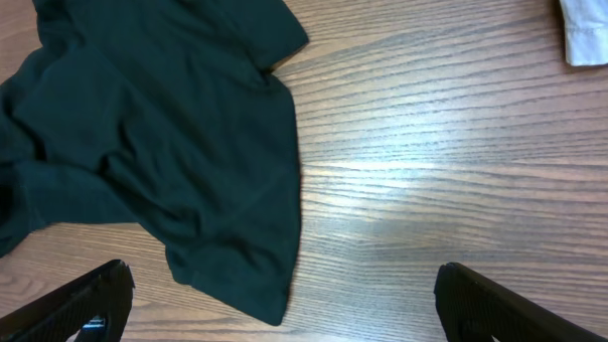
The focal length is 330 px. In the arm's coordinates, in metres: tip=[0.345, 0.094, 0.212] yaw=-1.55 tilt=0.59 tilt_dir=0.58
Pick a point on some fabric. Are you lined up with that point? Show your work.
Fabric: pixel (135, 131)
Where the gripper would land: (363, 212)
Gap right in the image ≈ -0.265 m
Gap up in the image ≈ 0.086 m
Image right, in the arm's axes = (cos(yaw), sin(yaw)) = (cos(-1.55), sin(-1.55)) = (0.021, -1.000)
Image up, in the arm's axes = (-sin(yaw), cos(yaw)) = (1.000, 0.021)
Move = gap right × image right + gap up × image up = -0.265 × (0.021, -1.000) + 0.086 × (1.000, 0.021) = (0.080, 0.267) m
New position = tip + move = (0.345, 0.094) + (0.080, 0.267) = (0.425, 0.361) m
Length of the move = √(0.080² + 0.267²) = 0.279 m
Lined up (within 0.02 m)? 0.279 ≥ 0.02, so no
